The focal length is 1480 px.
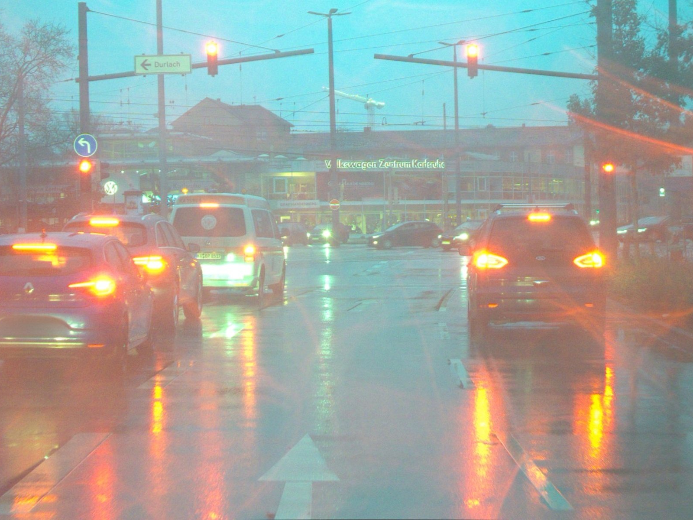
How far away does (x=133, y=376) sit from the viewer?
1443cm

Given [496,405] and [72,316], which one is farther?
[496,405]

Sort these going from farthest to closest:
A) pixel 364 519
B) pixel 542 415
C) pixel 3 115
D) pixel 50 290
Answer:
1. pixel 3 115
2. pixel 542 415
3. pixel 50 290
4. pixel 364 519

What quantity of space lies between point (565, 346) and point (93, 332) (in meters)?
7.38

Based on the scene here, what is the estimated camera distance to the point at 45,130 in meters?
38.9

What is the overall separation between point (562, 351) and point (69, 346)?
24.9ft

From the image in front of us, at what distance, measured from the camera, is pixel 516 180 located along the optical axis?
759 inches

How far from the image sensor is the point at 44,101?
127 feet

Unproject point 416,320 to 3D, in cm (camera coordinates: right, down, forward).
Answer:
(93, 80, 1957)

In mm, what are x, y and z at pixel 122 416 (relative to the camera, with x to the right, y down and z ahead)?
(-2158, 1496, 14346)

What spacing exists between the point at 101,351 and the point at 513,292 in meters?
6.81

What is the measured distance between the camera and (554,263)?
19.3 metres

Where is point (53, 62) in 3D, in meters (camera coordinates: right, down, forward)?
(-7.63, -5.11, 38.69)

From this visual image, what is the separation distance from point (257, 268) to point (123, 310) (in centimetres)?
1415

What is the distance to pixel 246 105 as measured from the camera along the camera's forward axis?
1548 inches

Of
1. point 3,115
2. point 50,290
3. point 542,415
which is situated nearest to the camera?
point 50,290

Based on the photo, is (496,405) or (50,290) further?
(496,405)

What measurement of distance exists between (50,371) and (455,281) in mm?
6735

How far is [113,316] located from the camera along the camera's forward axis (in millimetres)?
14359

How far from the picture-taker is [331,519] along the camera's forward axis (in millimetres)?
7912

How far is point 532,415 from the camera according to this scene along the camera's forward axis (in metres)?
19.3

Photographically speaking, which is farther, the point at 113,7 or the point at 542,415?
the point at 113,7

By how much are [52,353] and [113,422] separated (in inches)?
34.9
